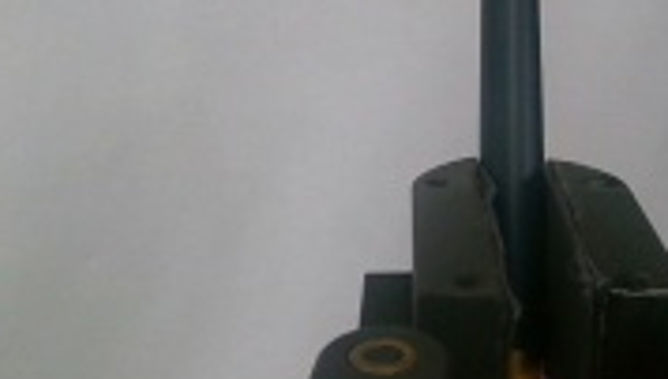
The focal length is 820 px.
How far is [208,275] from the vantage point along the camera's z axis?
18.0 cm

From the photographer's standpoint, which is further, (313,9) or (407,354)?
(313,9)

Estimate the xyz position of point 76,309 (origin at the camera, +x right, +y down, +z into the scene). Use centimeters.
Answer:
(-5.2, 2.5, 17.4)

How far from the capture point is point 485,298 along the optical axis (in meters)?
0.07

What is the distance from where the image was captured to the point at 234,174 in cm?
18.7

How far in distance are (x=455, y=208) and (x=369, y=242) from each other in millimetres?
106

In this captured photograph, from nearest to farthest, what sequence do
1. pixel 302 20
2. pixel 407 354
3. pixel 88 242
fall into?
pixel 407 354 → pixel 88 242 → pixel 302 20

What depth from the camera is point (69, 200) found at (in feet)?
0.59

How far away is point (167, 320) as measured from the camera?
0.578ft

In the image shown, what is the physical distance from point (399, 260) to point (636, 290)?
0.391 ft

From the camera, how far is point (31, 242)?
177 millimetres

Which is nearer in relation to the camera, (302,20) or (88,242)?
(88,242)

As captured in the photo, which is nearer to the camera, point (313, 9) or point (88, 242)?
point (88, 242)

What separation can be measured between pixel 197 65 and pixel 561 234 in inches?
5.09

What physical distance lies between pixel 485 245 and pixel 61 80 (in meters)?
0.14

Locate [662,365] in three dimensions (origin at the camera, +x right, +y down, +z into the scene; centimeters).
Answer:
(3.0, 1.6, 7.0)

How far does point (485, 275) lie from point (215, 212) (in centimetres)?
12.0

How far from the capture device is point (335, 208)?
0.19 m

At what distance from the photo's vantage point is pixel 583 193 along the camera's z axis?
0.08 meters

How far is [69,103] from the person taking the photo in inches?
7.33

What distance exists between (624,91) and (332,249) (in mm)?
90

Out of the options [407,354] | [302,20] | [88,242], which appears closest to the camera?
[407,354]

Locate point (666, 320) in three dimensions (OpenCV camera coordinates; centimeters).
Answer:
(3.0, 1.2, 6.9)
